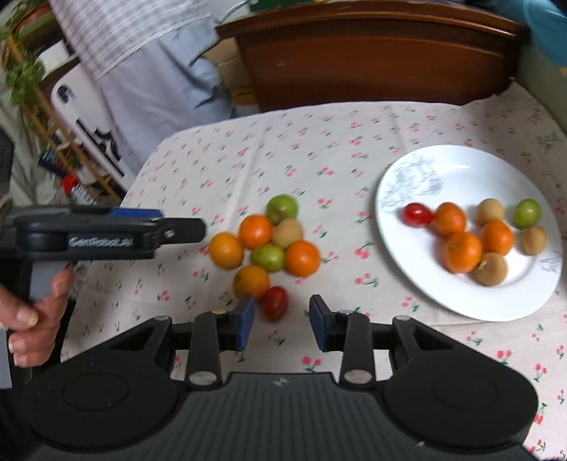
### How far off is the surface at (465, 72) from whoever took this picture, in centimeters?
26.0 centimeters

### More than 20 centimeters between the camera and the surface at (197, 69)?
Yes

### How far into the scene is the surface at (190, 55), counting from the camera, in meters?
0.497 meters

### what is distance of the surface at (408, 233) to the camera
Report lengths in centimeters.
20.7 centimeters

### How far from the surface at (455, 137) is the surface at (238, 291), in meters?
0.324 meters

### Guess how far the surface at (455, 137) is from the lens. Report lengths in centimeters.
27.2 centimeters

